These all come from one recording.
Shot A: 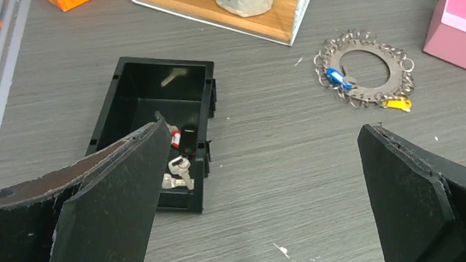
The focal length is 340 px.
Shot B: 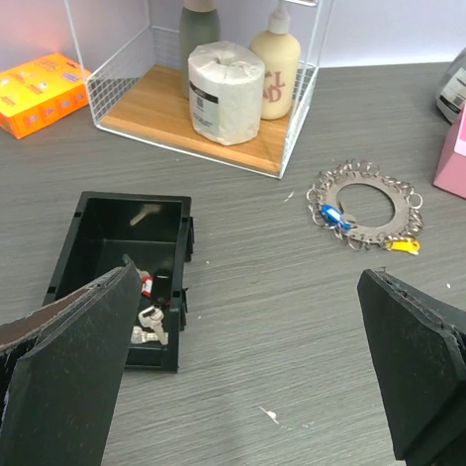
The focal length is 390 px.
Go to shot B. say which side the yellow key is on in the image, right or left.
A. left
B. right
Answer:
B
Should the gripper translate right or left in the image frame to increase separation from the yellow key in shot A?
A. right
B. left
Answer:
B
